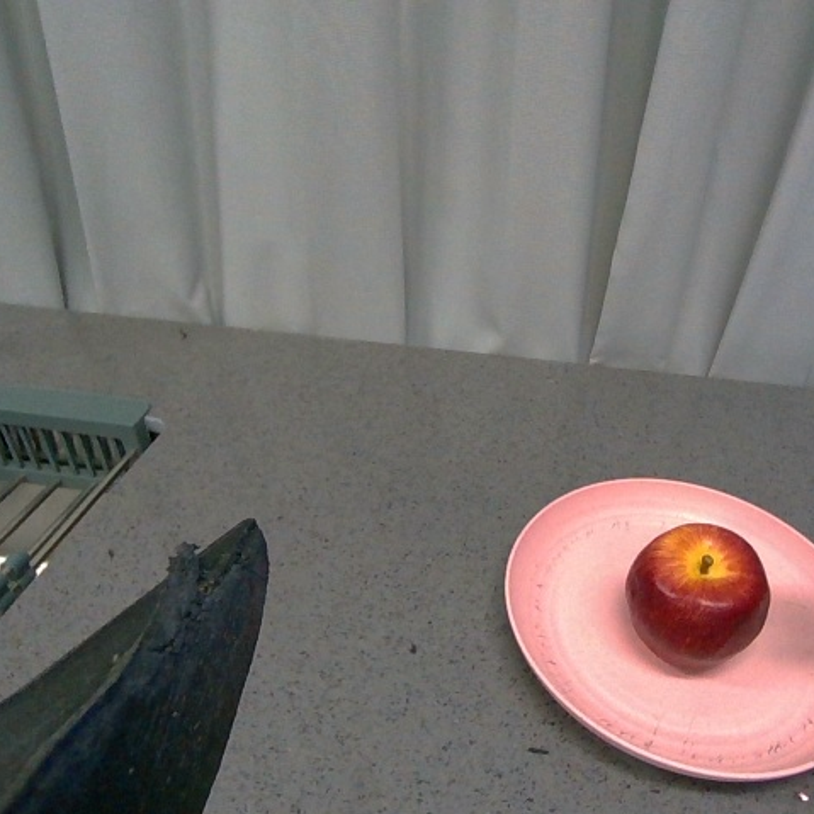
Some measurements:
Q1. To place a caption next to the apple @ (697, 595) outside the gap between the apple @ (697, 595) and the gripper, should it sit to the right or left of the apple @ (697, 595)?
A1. Right.

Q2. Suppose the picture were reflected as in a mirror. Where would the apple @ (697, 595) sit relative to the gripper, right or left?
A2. Left.

